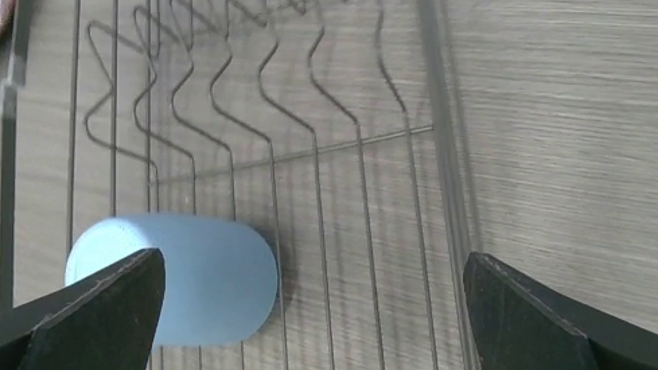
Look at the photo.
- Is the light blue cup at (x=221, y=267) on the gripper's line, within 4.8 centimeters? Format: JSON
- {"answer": false}
